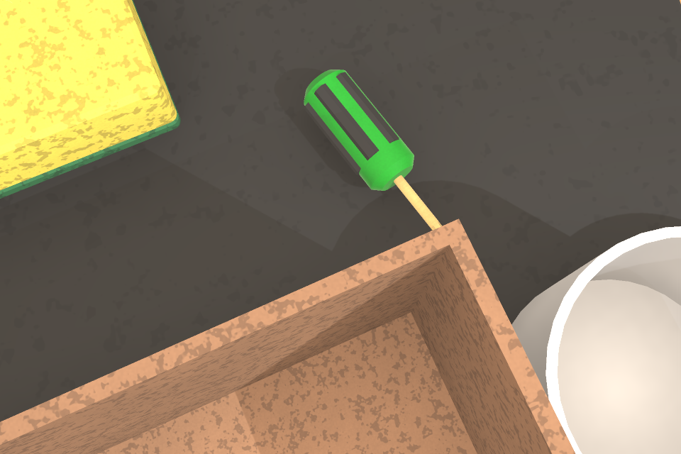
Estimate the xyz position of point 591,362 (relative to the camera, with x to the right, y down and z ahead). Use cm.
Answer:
(8.8, 4.7, 27.9)

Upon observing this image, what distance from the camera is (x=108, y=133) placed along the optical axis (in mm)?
286

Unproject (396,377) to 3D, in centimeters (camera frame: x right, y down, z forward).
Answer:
(2.0, 5.3, 28.0)

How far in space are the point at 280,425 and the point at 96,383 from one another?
0.121 m

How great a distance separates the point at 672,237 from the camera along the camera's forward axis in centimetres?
21.7

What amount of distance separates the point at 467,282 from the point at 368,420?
12.2 cm

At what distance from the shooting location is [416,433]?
27.6 cm

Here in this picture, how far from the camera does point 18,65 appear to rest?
0.273 metres

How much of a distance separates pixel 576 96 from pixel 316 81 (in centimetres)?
10.1

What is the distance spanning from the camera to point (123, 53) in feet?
0.897

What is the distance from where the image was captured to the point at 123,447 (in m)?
0.276

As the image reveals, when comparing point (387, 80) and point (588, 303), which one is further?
point (387, 80)

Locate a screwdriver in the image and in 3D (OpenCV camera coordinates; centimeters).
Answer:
(362, 135), at (0.8, -3.2, 28.2)

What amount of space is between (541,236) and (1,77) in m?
0.199

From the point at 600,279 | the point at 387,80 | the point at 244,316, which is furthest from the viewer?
the point at 387,80

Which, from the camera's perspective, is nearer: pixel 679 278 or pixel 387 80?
pixel 679 278

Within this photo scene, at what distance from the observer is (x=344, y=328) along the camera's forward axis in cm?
24.0

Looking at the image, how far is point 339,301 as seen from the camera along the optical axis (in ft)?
0.594
